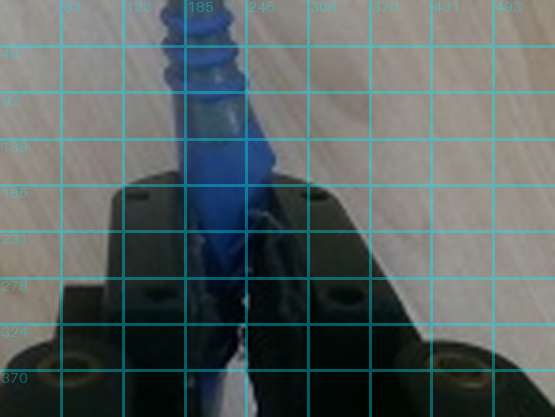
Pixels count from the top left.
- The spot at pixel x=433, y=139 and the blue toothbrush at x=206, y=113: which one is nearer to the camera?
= blue toothbrush at x=206, y=113
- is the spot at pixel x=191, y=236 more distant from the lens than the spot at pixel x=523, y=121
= No.
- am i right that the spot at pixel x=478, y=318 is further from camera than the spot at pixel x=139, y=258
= Yes.
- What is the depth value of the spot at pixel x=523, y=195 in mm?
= 222
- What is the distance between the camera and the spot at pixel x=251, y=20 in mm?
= 194
